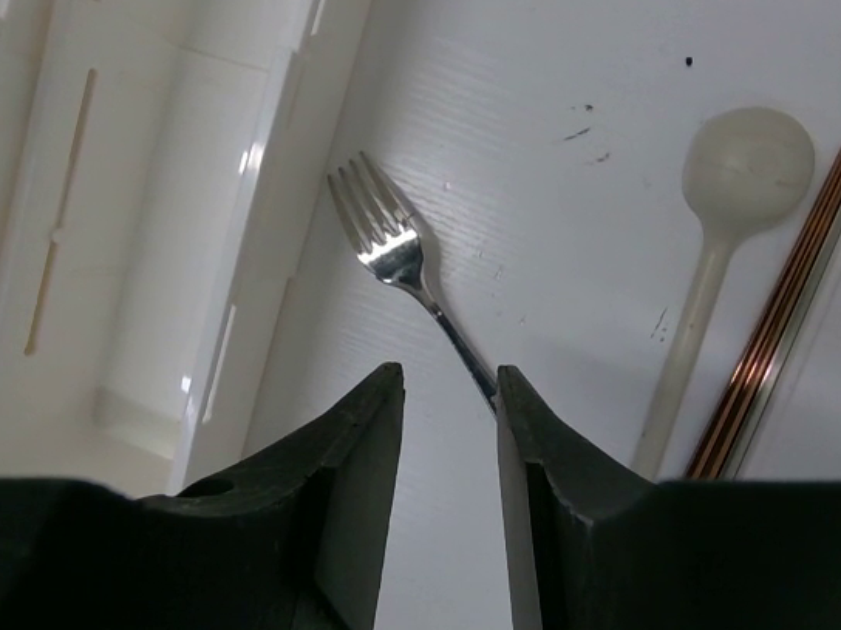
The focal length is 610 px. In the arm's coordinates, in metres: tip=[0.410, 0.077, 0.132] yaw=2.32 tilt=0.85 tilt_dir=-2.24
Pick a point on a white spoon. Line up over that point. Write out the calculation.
White spoon: pixel (752, 156)
Spot straight below the gripper: (504, 335)
Gap right in the picture ≈ 0.094 m
Gap up in the picture ≈ 0.070 m
Picture right, in the arm's axes = (cos(yaw), sin(yaw)) = (cos(2.32), sin(2.32)) = (-0.681, 0.732)
Picture up, in the arm's axes = (-sin(yaw), cos(yaw)) = (-0.732, -0.681)
Move = gap right × picture right + gap up × picture up = 0.094 × (-0.681, 0.732) + 0.070 × (-0.732, -0.681) = (-0.115, 0.021) m
Goal = tip + move = (0.410, 0.077) + (-0.115, 0.021) = (0.295, 0.098) m
Distance to move = √((-0.115)² + 0.021²) = 0.117 m
Lined up to begin with (within 0.02 m)? 0.117 ≥ 0.02, so no
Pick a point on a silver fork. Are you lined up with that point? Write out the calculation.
Silver fork: pixel (373, 210)
Spot straight below the gripper: (504, 335)
Gap right in the picture ≈ -0.056 m
Gap up in the picture ≈ 0.054 m
Picture right, in the arm's axes = (cos(yaw), sin(yaw)) = (cos(2.32), sin(2.32)) = (-0.681, 0.732)
Picture up, in the arm's axes = (-sin(yaw), cos(yaw)) = (-0.732, -0.681)
Move = gap right × picture right + gap up × picture up = -0.056 × (-0.681, 0.732) + 0.054 × (-0.732, -0.681) = (-0.001, -0.078) m
Goal = tip + move = (0.410, 0.077) + (-0.001, -0.078) = (0.409, -0.001) m
Distance to move = √((-0.001)² + (-0.078)²) = 0.078 m
Lined up (within 0.02 m)? 0.078 ≥ 0.02, so no
